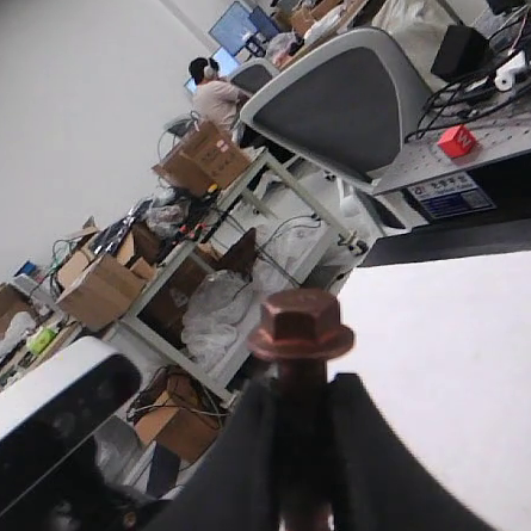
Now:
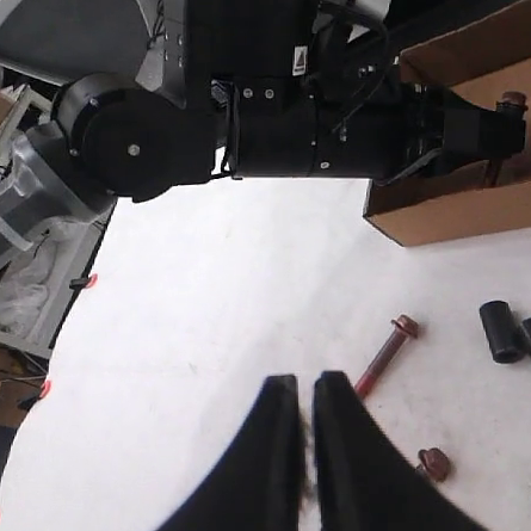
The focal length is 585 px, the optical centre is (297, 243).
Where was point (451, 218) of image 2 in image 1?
out of view
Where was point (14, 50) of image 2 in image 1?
[272, 122]
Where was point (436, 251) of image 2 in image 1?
out of view
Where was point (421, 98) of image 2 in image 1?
out of view
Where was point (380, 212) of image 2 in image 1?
out of view
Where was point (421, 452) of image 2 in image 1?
out of view
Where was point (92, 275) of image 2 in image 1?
hidden
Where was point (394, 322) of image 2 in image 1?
out of view
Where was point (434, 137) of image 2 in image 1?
out of view
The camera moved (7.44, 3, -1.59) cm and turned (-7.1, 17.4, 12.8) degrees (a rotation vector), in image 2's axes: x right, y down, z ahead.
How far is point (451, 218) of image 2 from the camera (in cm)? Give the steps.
Match in image 1: out of view, so can't triangulate
Estimated depth ≈ 38.9 cm
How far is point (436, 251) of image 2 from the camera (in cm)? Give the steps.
Match in image 1: out of view, so can't triangulate
Estimated depth ≈ 41.9 cm
